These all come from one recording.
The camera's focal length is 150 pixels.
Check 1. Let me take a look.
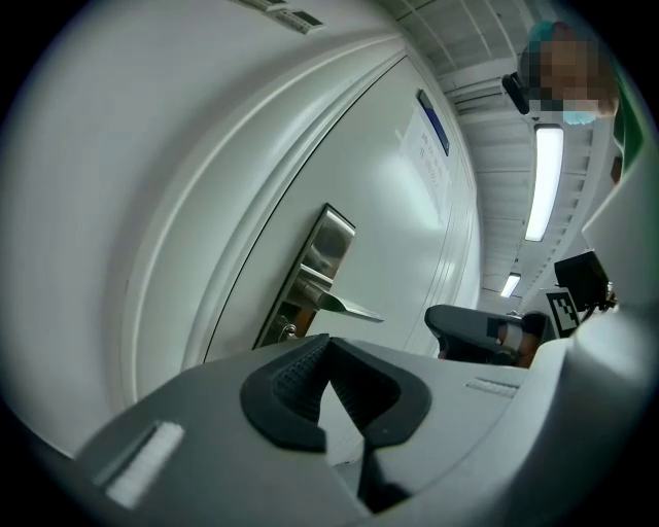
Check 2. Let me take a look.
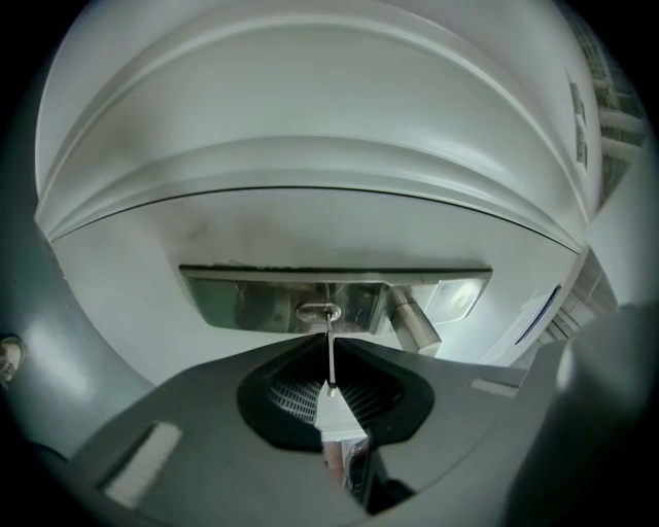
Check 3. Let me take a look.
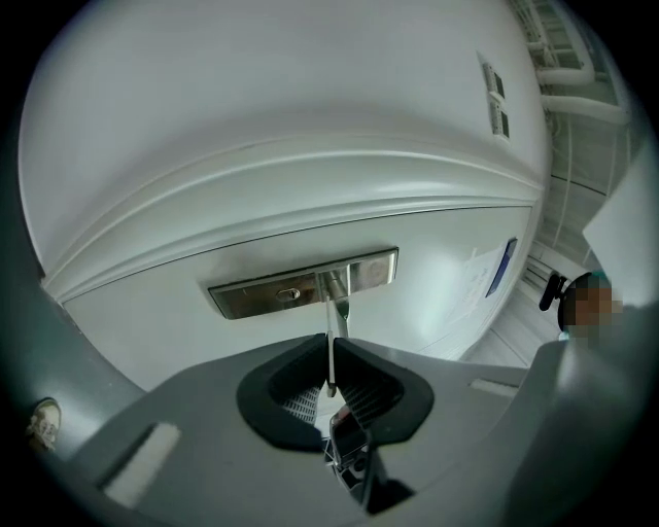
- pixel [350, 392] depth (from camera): 8.5 centimeters
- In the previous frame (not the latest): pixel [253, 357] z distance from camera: 6.8 centimeters
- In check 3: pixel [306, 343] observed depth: 9.2 centimeters
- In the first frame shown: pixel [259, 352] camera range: 7.5 centimeters
